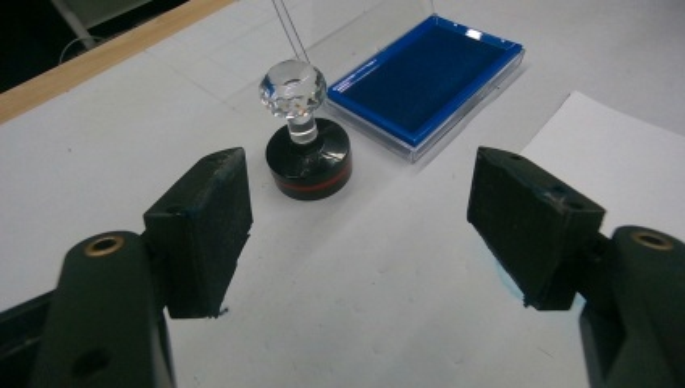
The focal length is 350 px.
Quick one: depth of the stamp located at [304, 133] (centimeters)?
20.4 cm
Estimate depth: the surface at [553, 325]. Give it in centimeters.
16.4 cm
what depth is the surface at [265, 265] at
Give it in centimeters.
19.6 cm
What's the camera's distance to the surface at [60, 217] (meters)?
0.232 m
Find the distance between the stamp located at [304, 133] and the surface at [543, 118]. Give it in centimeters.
16.7 cm
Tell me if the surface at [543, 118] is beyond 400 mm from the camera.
no
